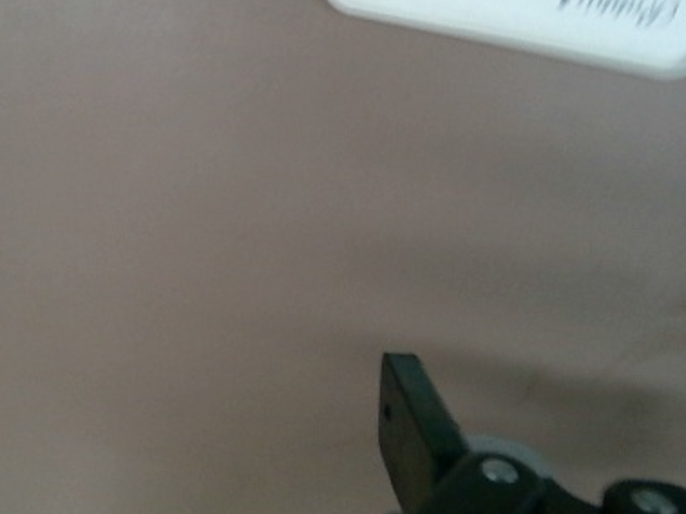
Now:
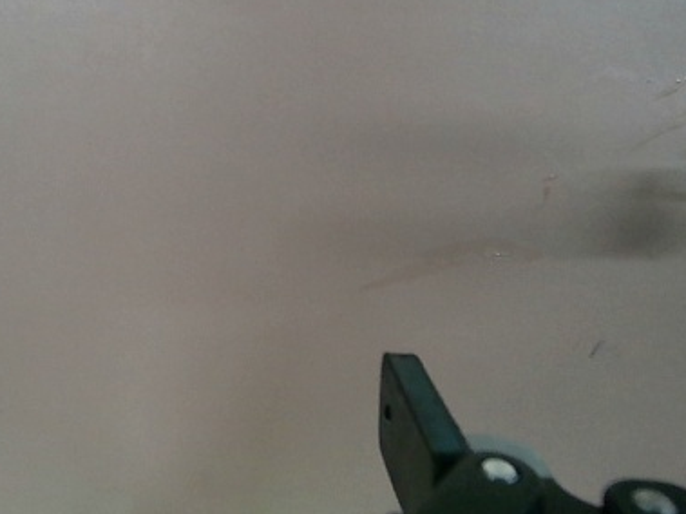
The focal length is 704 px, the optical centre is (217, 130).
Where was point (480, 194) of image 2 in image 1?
[461, 375]
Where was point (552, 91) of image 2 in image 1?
[556, 282]
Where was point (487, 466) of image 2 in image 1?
on the gripper
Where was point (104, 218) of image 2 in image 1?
[66, 325]
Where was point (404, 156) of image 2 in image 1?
[386, 321]
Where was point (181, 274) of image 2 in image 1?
[136, 396]
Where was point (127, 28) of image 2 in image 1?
[120, 139]
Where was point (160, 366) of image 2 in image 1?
[99, 485]
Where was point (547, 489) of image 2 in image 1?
on the gripper
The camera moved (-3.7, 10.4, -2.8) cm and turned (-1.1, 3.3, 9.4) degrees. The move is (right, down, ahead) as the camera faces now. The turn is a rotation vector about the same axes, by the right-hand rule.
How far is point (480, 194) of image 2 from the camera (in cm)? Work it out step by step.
Match in image 1: (461, 375)
Lens distortion: small
Corrected for the turn = (461, 375) rotated by (1.1, -3.3, -9.4) degrees = (450, 317)
Shift in y = 317 - 194 = 123 px
Pixels from centre = 317 - 130 = 187 px
Depth = (focal length * move down - pixels from centre * move ahead) / shift = (704 * 10.4 - 187 * (-2.8)) / 123 = (7321.6 - (-523.6)) / 123 = 7845.2 / 123 = 63.8 cm
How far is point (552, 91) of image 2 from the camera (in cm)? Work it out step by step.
Match in image 1: (556, 282)
Lens distortion: small
Corrected for the turn = (556, 282) rotated by (1.1, -3.3, -9.4) degrees = (525, 212)
Shift in y = 212 - 91 = 121 px
Pixels from centre = 212 - 130 = 82 px
Depth = (focal length * move down - pixels from centre * move ahead) / shift = (704 * 10.4 - 82 * (-2.8)) / 121 = (7321.6 - (-229.6)) / 121 = 7551.2 / 121 = 62.4 cm
